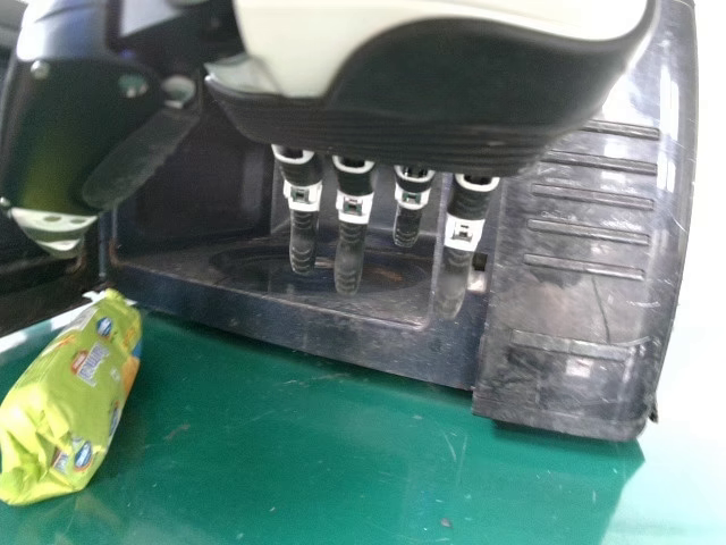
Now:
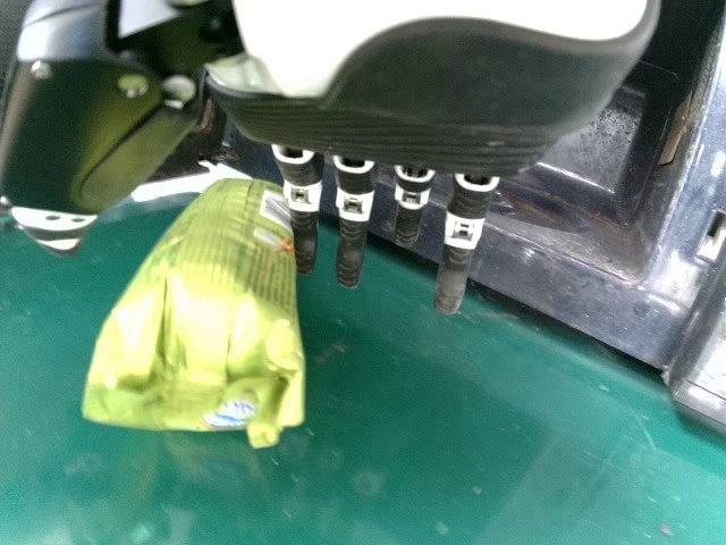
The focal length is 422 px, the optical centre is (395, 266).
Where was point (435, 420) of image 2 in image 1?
[249, 467]
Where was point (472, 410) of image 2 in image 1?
[283, 455]
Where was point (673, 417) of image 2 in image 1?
[485, 429]
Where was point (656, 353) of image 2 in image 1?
[461, 378]
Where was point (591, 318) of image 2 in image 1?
[399, 362]
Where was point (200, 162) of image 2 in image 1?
[81, 295]
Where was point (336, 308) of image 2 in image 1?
[186, 397]
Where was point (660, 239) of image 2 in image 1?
[433, 285]
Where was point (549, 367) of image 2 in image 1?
[365, 410]
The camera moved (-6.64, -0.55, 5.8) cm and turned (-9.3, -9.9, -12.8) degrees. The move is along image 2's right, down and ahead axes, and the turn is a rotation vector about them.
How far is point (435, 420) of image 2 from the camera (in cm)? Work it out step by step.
Match in image 1: (249, 467)
Lens distortion: too large to triangulate
Estimated depth ≈ 14.8 cm
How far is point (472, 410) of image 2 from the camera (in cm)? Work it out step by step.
Match in image 1: (283, 455)
Lens distortion: too large to triangulate
Estimated depth ≈ 15.8 cm
